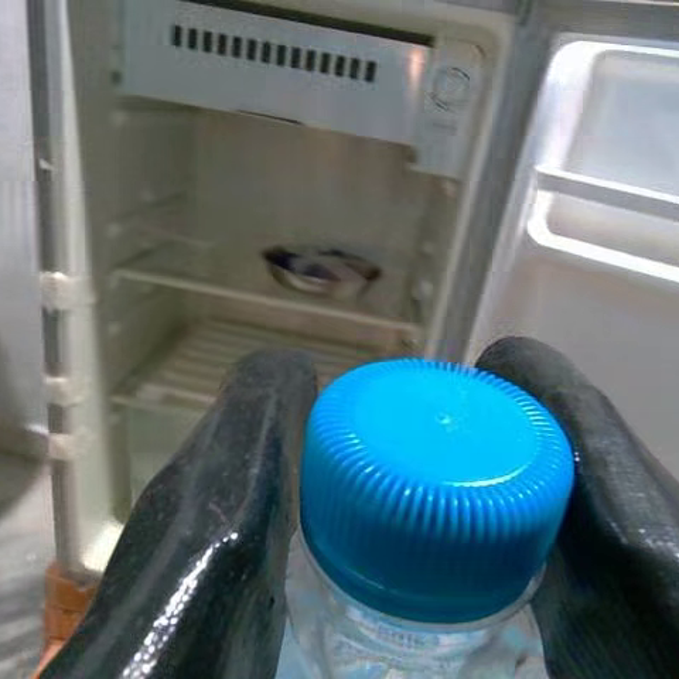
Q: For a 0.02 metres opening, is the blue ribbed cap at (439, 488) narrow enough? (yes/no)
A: no
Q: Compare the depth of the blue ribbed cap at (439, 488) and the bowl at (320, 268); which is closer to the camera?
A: blue ribbed cap
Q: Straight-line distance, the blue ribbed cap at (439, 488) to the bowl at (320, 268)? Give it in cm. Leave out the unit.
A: 72.5
